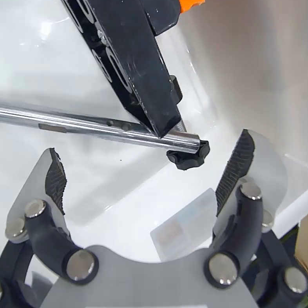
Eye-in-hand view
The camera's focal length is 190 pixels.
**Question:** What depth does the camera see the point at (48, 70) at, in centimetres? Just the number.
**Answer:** 11.7

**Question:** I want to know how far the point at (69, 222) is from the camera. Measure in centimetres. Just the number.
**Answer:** 18.0

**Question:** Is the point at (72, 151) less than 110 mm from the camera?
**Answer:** no

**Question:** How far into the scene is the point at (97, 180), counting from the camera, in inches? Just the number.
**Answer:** 6.6

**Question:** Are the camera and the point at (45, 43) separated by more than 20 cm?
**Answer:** no

